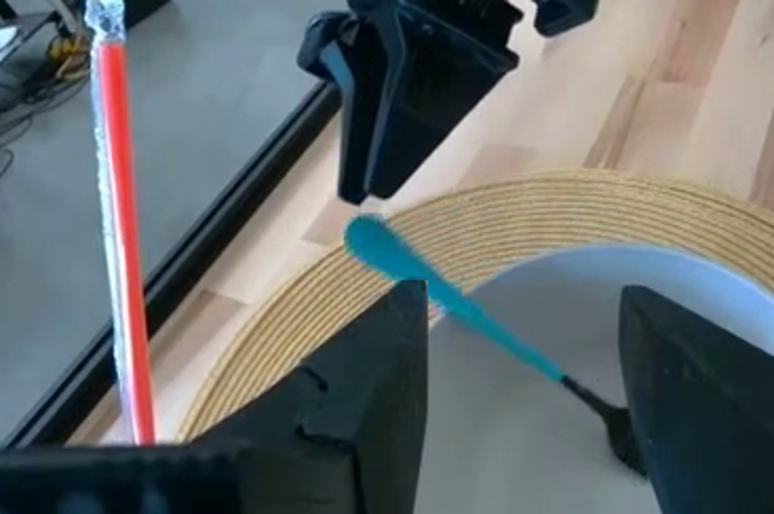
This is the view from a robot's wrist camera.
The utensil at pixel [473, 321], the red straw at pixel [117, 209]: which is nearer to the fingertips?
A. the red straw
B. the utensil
A. the red straw
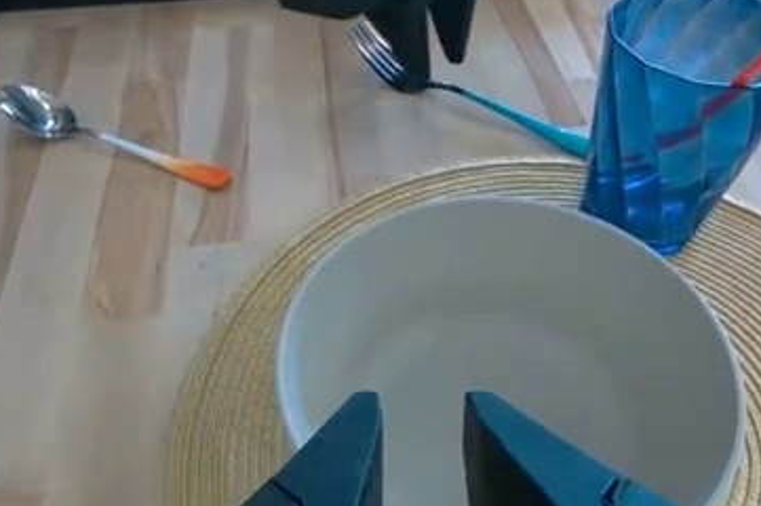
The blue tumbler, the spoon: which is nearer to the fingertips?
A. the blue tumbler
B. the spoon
A. the blue tumbler
